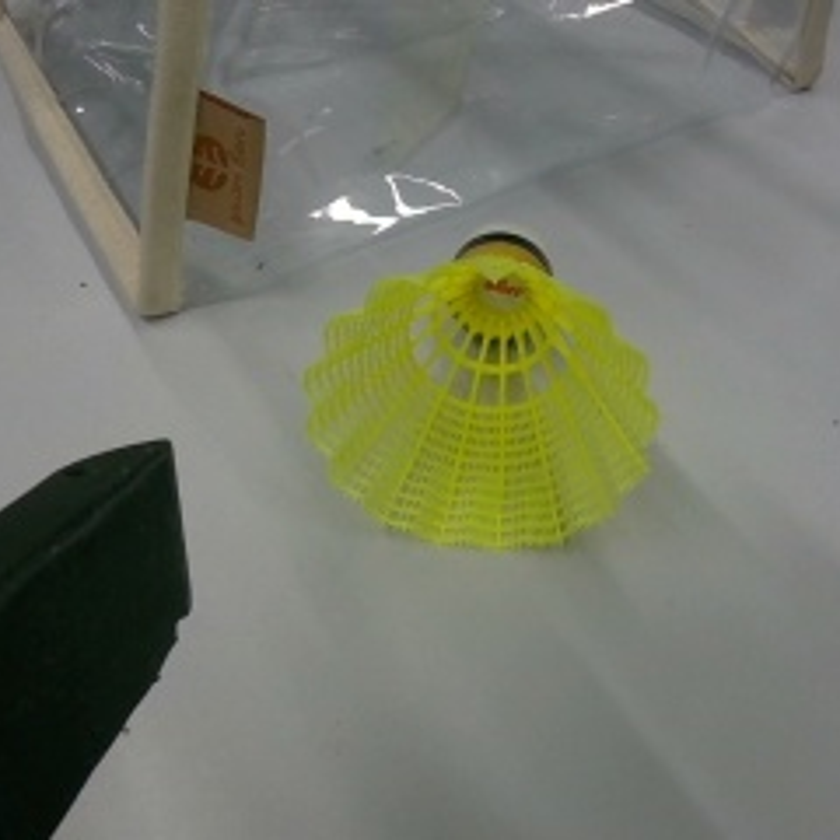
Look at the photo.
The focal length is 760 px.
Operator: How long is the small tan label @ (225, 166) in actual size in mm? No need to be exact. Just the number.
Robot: 30
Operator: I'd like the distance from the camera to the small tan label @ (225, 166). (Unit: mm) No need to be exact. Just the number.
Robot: 180
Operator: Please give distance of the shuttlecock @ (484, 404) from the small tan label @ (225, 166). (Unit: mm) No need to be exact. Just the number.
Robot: 84
